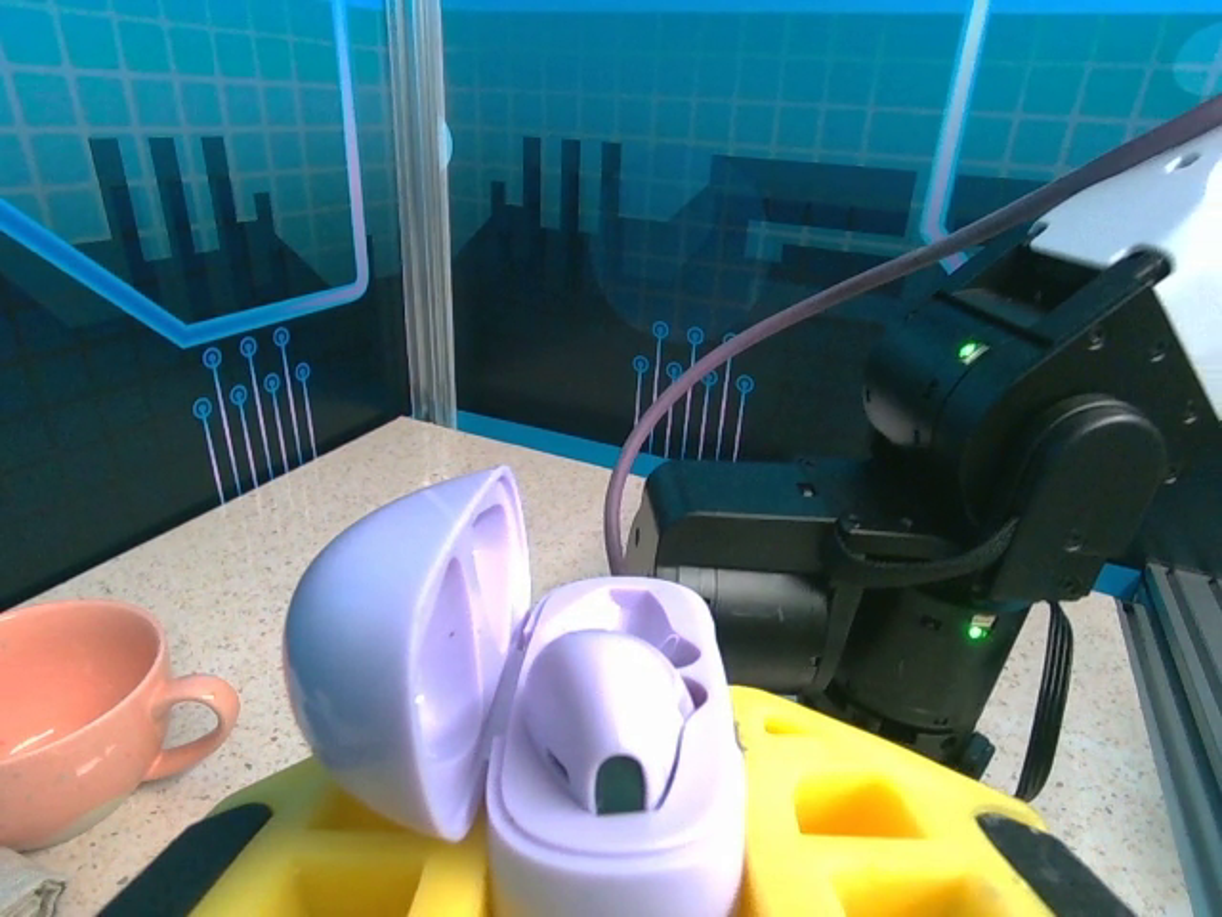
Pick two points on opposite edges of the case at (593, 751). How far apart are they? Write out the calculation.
Actual size ~ 4.1 cm
Endpoints: (334, 541), (741, 871)
Apparent size = sqrt((741 - 334)**2 + (871 - 541)**2) = 524 px
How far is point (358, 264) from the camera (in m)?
0.744
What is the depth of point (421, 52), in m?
0.713
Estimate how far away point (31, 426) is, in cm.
50.4
